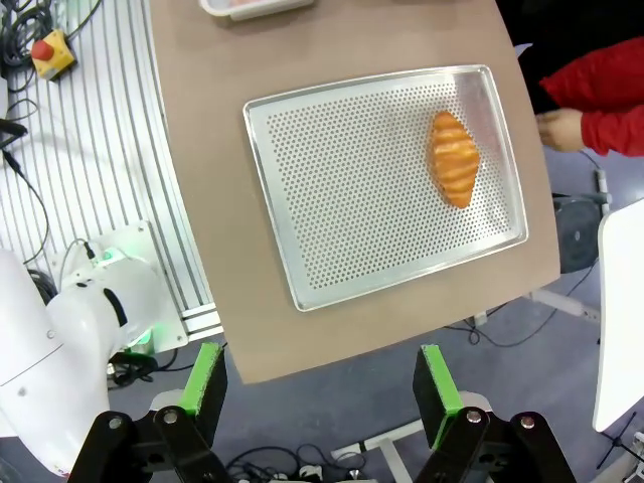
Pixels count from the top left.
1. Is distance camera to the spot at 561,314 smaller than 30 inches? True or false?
false
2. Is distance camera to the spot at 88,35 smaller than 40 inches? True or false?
true
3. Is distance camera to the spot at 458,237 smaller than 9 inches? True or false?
false
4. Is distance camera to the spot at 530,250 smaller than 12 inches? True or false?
false
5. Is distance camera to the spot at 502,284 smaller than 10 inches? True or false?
false
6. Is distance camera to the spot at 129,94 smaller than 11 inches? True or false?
false
